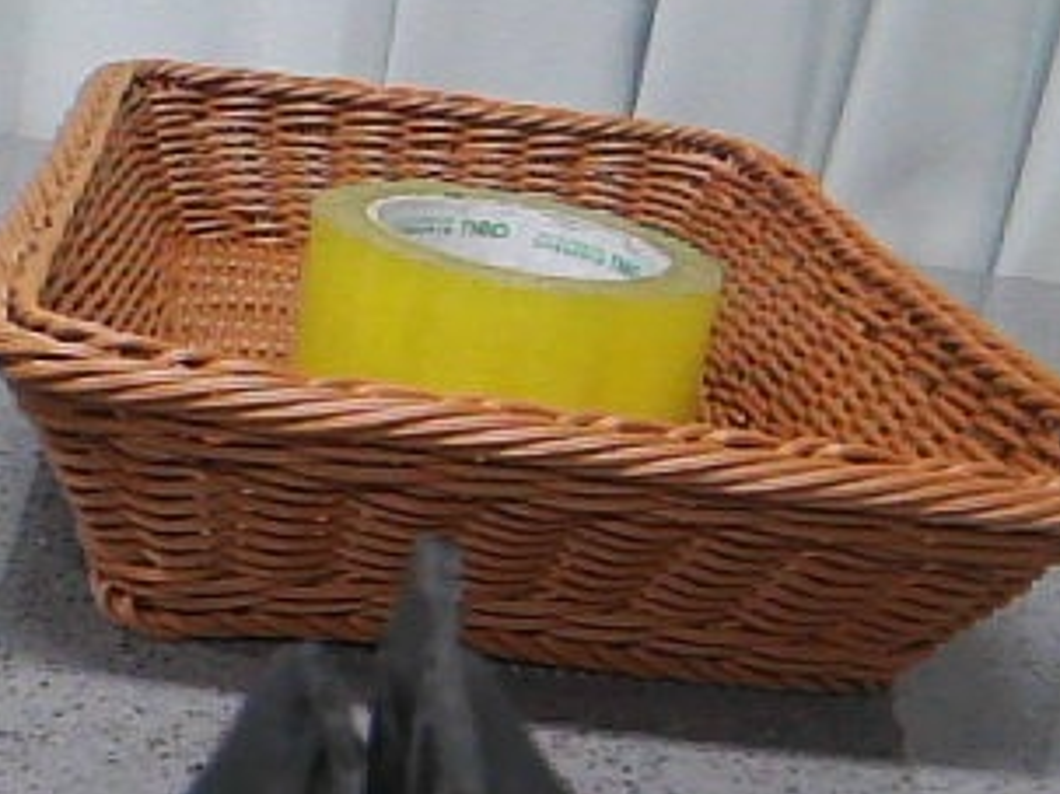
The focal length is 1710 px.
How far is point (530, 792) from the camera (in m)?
0.096
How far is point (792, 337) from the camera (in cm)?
49.8
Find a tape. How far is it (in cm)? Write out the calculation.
Position in the image: (439, 288)
Edge pixels: (306, 271), (712, 323)
Span in the image = sqrt((712 - 306)^2 + (323 - 271)^2) = 409 px
Real span ≈ 10.3 cm
Distance from the camera = focal length * real span / span in the image = 1710 * 10.3 / 409 = 43.1 cm
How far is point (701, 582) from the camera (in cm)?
33.4
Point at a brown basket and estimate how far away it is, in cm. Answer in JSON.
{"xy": [890, 470], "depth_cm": 31.4}
